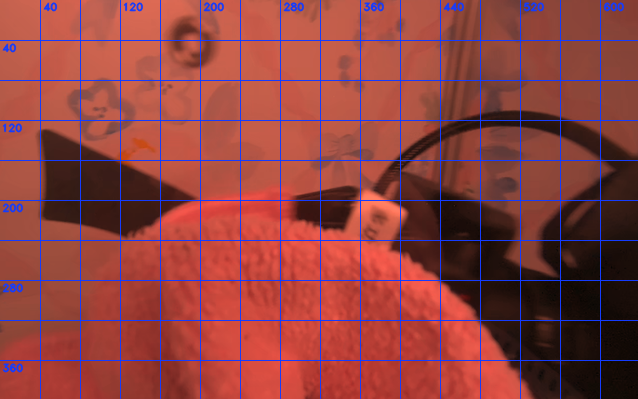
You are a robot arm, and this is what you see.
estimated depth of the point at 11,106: 29.5 cm
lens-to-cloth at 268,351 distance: 6.5 cm
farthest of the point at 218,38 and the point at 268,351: The point at 218,38
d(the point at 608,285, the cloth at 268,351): 14.6 cm
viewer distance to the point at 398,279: 6.9 cm
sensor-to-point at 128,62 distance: 35.2 cm
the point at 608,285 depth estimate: 14.7 cm
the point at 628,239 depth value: 14.2 cm
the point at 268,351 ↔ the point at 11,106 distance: 38.6 cm
